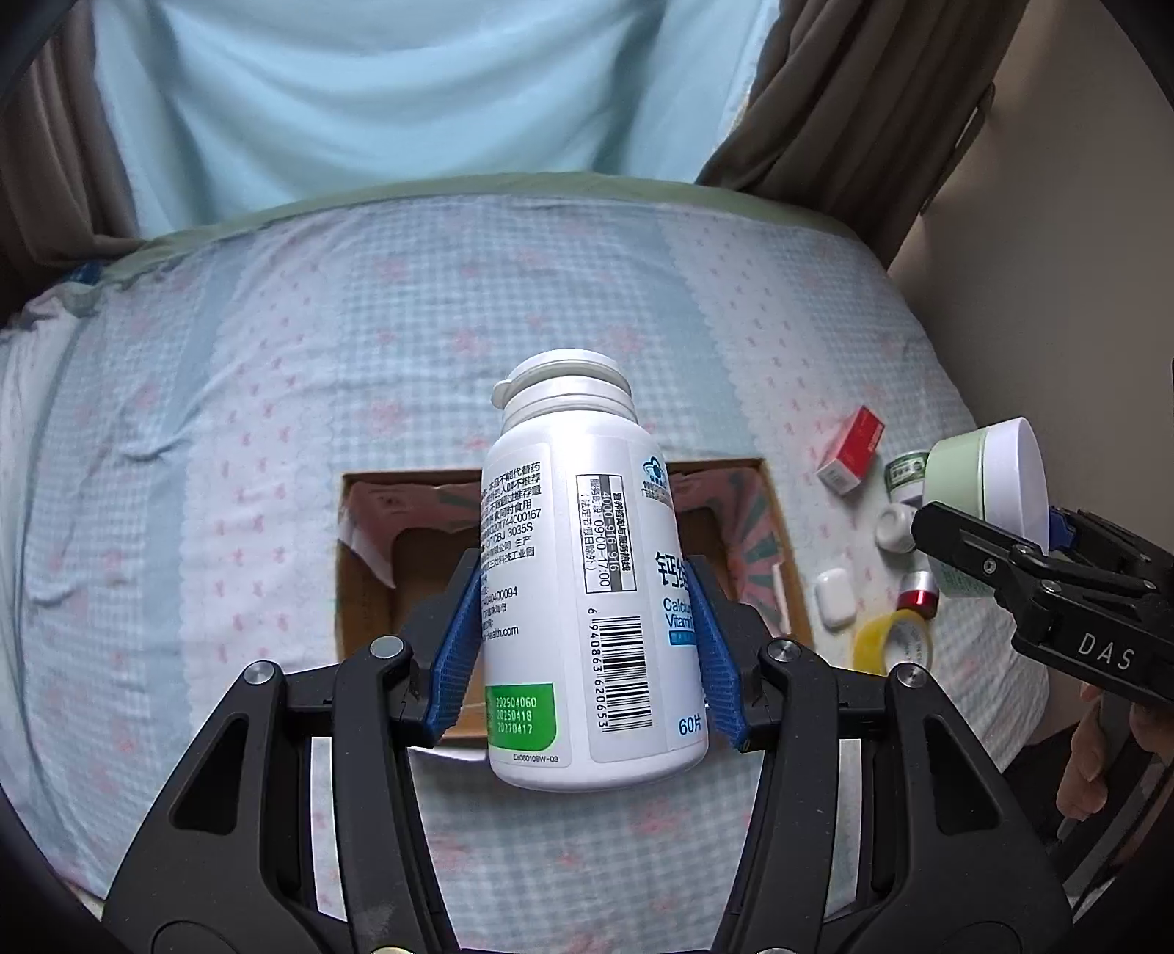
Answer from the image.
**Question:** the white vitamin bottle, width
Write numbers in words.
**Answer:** two inches

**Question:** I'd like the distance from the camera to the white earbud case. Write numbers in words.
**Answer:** fifteen inches

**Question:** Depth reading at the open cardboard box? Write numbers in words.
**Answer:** eleven inches

